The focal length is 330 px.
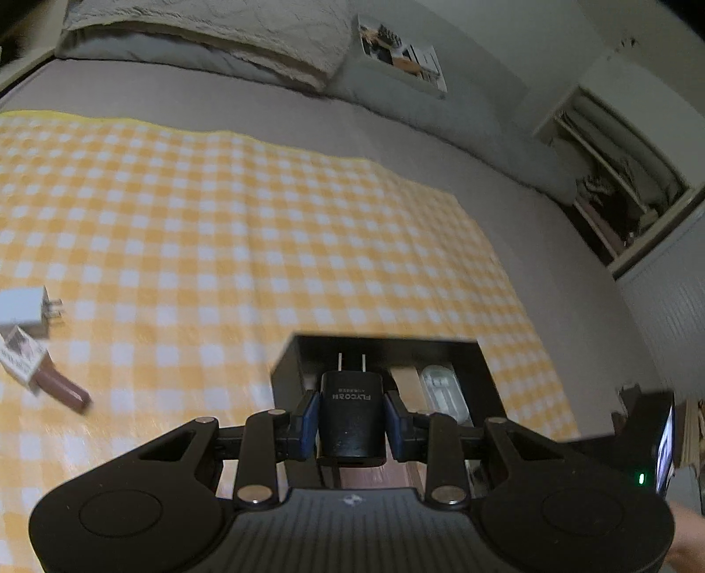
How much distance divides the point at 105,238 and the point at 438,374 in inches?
14.89

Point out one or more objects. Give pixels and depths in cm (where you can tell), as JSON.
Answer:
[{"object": "black plug adapter", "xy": [351, 414], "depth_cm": 13.6}, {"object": "yellow checked cloth", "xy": [220, 220], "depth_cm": 34.7}, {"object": "small printed box", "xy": [19, 357]}, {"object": "black box", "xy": [286, 361], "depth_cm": 23.9}, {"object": "white plug adapter", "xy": [26, 309]}]

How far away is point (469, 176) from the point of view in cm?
86.1

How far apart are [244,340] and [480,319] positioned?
348 mm

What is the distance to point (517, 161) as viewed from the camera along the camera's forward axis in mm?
1073

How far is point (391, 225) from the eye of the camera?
492 mm

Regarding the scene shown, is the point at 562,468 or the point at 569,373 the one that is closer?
the point at 562,468

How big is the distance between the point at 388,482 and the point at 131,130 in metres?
0.550

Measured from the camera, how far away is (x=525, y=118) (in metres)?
1.268

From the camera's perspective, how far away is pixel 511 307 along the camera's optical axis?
21.61 inches

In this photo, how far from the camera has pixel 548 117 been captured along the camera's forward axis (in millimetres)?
1249

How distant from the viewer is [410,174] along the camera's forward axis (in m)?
0.661

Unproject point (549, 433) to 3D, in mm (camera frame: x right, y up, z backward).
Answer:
(296, -169, -411)

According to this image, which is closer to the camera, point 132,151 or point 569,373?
point 132,151

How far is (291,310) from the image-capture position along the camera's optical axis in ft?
1.070

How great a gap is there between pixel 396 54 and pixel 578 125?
1066 millimetres

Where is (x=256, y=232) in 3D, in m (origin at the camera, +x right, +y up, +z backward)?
(-0.112, 0.104, -0.365)
